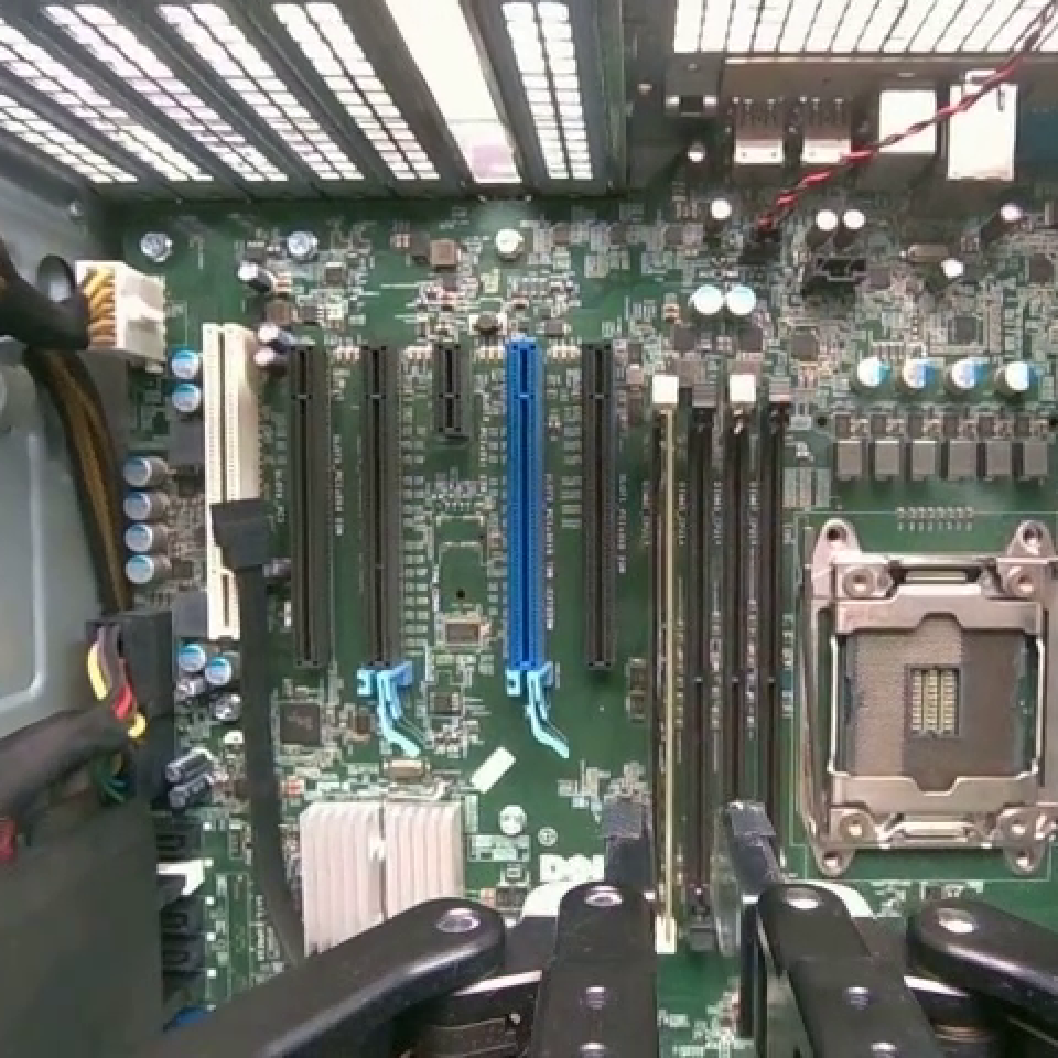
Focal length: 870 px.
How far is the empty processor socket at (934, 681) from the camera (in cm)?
24.9
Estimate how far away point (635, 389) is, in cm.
24.6
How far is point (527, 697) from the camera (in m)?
0.249
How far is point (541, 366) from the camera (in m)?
0.241
